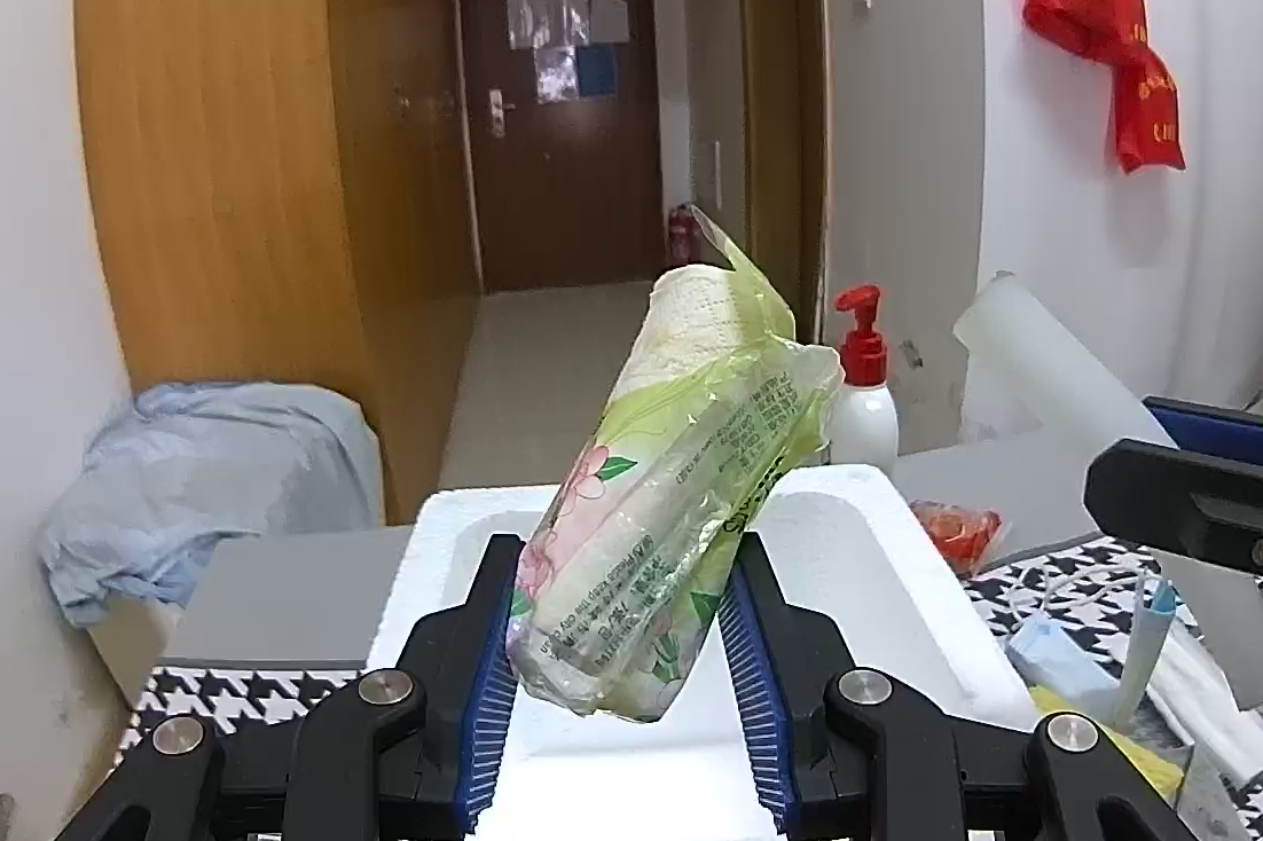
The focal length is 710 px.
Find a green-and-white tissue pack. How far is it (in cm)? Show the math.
Location: (715, 407)
Edges: (590, 440), (751, 521)
Apparent span = √((751 - 590)² + (521 - 440)²) = 180 px
Actual span ≈ 2.9 cm
Distance from the camera = focal length · actual span / apparent span = 710 · 2.9 / 180 = 11.4 cm
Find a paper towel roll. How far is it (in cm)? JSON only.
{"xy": [1007, 330], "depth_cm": 12.9}
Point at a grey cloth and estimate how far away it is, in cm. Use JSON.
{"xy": [193, 470], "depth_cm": 107.6}
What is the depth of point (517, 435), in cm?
229.9
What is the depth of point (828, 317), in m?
2.182
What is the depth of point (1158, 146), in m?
1.191
